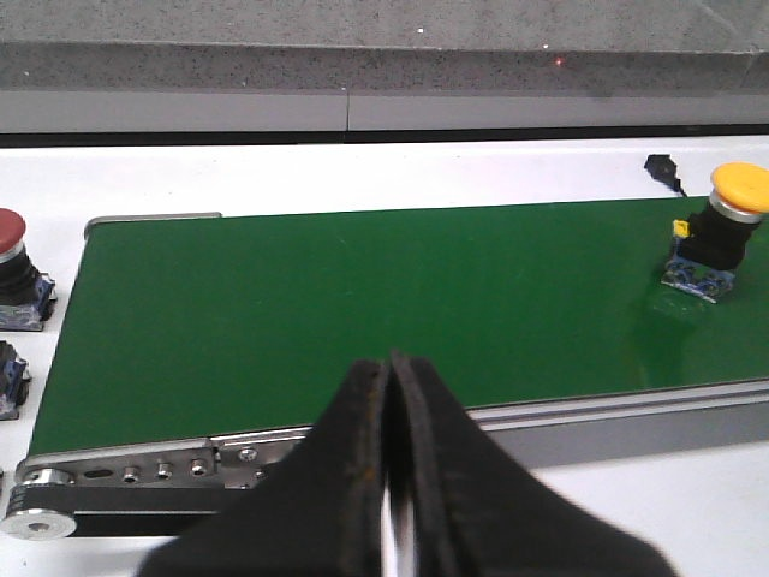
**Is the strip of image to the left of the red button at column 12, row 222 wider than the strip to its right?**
No

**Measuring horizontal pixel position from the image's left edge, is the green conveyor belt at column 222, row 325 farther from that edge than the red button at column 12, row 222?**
Yes

